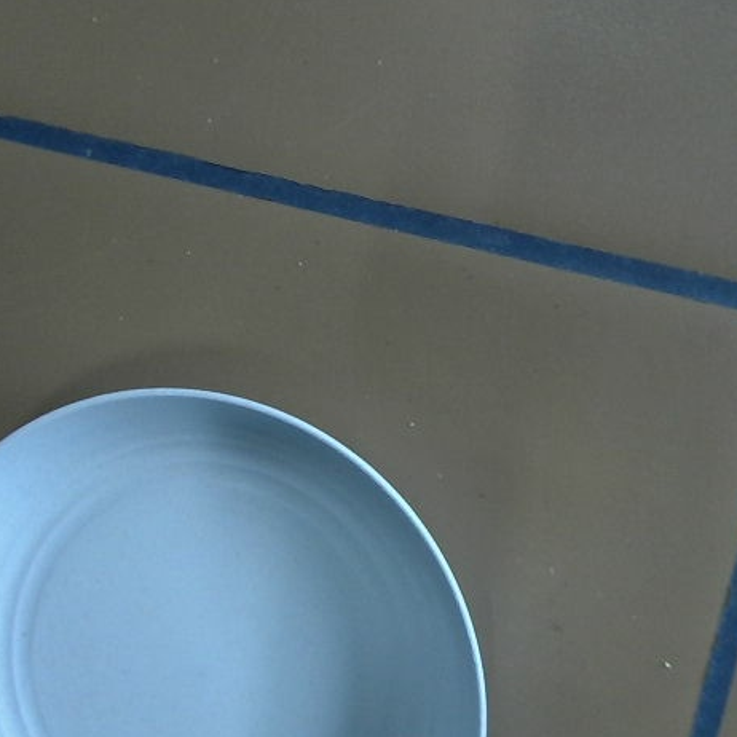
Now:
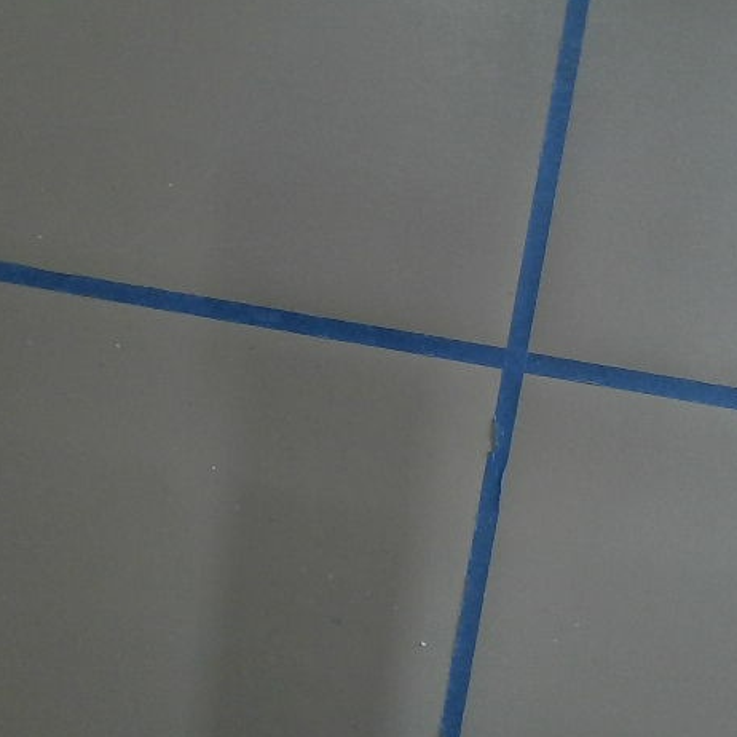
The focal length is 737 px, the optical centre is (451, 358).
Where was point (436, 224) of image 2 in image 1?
[725, 129]
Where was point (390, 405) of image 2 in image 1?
[646, 362]
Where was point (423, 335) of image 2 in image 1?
[697, 274]
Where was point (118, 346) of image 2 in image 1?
[301, 266]
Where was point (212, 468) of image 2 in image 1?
[412, 425]
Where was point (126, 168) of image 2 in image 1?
[324, 38]
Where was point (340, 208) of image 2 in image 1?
[599, 102]
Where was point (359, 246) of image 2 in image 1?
[621, 153]
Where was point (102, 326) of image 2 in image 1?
[283, 238]
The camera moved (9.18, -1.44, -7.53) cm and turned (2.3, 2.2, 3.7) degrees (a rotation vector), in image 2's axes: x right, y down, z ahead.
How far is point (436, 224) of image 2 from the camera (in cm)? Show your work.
In image 1: (725, 129)
Lens distortion: small
Corrected for the turn = (725, 129) rotated by (-2.3, -2.2, -3.7) degrees = (676, 148)
Disparity in x = 676 − 436 = 240 px
Pixels from centre = 676 − 451 = 225 px
Depth = (focal length × move right − pixels from centre × move ahead) ÷ disparity = (737 × 9.18 − 225 × (-7.53)) ÷ 240 = (6765.66 − (-1694.25)) ÷ 240 = 8459.91 ÷ 240 = 35.2 cm
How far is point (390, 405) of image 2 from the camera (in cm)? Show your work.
In image 1: (646, 362)
Lens distortion: small
Corrected for the turn = (646, 362) rotated by (-2.3, -2.2, -3.7) degrees = (617, 380)
Disparity in x = 617 − 390 = 227 px
Pixels from centre = 617 − 451 = 166 px
Depth = (focal length × move right − pixels from centre × move ahead) ÷ disparity = (737 × 9.18 − 166 × (-7.53)) ÷ 227 = (6765.66 − (-1249.98)) ÷ 227 = 8015.64 ÷ 227 = 35.3 cm
